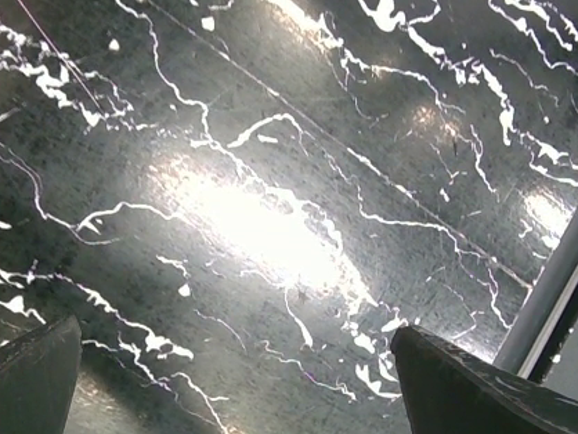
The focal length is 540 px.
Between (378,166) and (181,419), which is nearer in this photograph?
(181,419)

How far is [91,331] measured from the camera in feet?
0.857

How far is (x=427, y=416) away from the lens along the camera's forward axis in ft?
0.412

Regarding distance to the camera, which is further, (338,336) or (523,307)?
(523,307)

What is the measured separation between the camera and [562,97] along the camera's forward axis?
360 mm

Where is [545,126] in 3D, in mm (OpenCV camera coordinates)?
(160, -56, 356)

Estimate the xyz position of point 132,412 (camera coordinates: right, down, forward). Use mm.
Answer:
(-82, 102, 269)

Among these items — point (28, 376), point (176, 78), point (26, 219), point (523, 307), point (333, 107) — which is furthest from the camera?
point (523, 307)

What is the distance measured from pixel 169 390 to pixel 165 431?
2.3 cm

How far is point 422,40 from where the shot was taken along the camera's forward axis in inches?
12.74

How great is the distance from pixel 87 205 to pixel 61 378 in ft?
0.488

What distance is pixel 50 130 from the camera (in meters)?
0.254

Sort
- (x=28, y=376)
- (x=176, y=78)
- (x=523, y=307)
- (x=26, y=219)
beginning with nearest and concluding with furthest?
(x=28, y=376) → (x=26, y=219) → (x=176, y=78) → (x=523, y=307)

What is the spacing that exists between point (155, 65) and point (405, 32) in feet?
0.471

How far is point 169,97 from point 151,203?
0.054 meters

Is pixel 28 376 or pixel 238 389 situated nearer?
pixel 28 376

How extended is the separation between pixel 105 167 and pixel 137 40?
0.064 metres

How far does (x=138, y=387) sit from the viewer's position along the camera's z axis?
10.62 inches

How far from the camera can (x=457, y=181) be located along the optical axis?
0.334 metres

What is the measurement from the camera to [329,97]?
0.997ft

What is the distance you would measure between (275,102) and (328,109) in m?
0.030

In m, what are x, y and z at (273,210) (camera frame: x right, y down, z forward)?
(-0.009, -0.003, 0.294)

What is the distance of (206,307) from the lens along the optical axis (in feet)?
0.925
